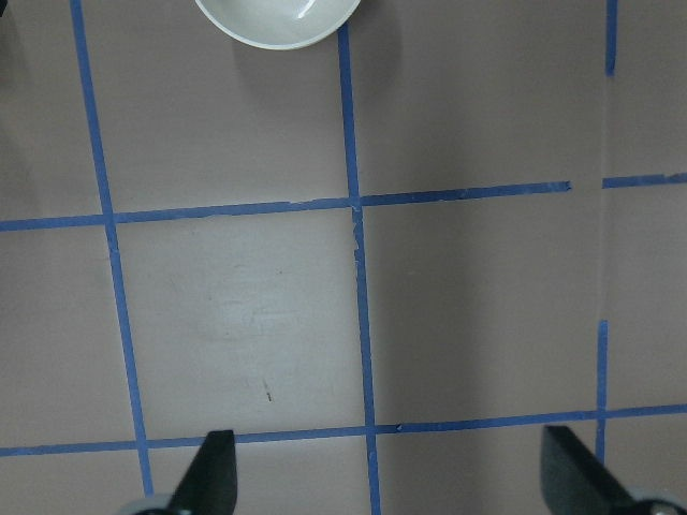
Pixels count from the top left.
**Question:** How far is the spot at pixel (100,377) from the spot at pixel (593,165)? Use centimeters. Just the number.
**Answer:** 53.1

**Question:** What distance separates the spot at pixel (428,78) from the camera? Use centimeters. Just the number.
**Answer:** 45.8

**Question:** What depth would a depth sensor at the camera report for the spot at pixel (593,165)? Use centimeters. Just the number.
**Answer:** 47.1

